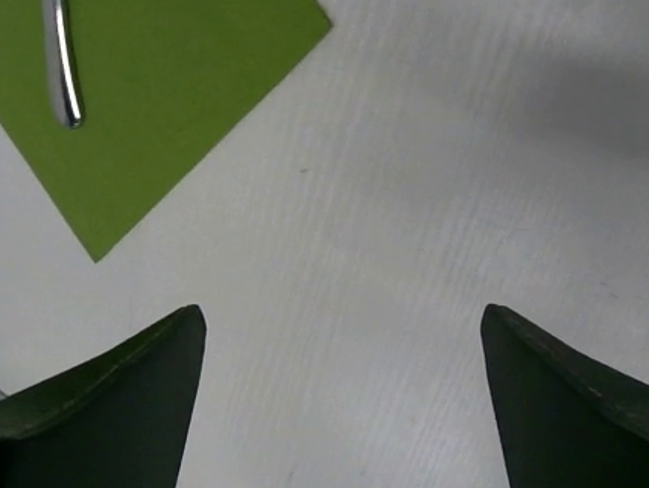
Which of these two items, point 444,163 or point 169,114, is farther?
point 169,114

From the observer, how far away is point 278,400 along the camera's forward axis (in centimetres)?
31.0

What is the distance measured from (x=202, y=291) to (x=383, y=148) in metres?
0.129

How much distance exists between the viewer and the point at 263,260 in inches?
11.27

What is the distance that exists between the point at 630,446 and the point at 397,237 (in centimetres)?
18.0

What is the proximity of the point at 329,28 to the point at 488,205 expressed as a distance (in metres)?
0.094

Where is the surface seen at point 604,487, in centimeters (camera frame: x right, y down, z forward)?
(3.9, 3.3, 7.9)

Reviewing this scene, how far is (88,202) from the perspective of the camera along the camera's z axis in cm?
33.0

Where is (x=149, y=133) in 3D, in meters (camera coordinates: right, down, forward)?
(-0.085, -0.054, 0.294)

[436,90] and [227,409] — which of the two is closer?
[436,90]

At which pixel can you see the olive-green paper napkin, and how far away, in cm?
(163, 17), 27.0 cm

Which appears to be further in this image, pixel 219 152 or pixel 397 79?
pixel 219 152

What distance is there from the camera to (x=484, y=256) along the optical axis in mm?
234

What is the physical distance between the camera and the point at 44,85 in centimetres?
31.9

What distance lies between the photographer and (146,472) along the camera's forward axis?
0.359 feet

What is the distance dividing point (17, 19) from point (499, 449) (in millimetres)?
320

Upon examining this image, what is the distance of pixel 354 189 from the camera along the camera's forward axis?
0.252 metres

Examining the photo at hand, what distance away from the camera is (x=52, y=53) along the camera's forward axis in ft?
0.998
